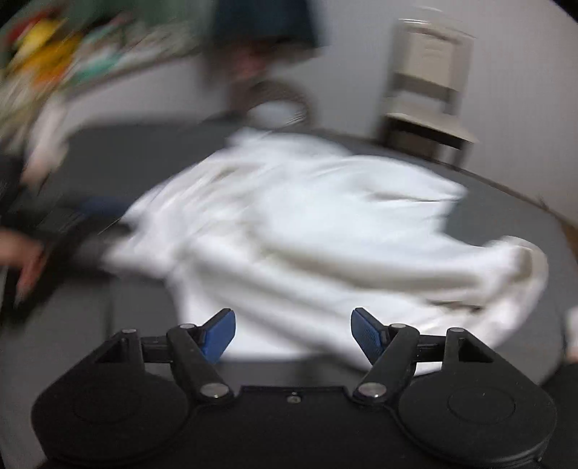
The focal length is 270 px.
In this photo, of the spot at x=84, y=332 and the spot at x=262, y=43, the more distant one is the spot at x=262, y=43.
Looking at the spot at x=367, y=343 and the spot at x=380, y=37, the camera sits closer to the spot at x=367, y=343.
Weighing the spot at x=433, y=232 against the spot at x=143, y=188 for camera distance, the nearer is the spot at x=433, y=232.
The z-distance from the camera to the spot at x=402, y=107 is 111 cm.
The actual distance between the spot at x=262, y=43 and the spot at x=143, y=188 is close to 121 cm.
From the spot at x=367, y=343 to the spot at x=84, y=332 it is 26 cm.
